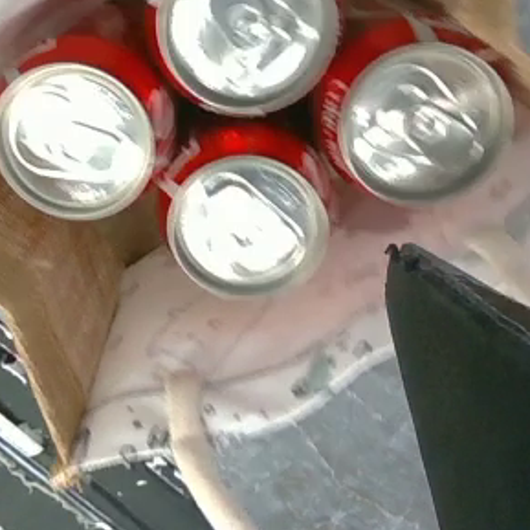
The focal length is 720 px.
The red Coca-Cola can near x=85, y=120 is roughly 0.06 meters across.
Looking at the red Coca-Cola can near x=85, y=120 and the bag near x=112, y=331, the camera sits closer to the red Coca-Cola can.
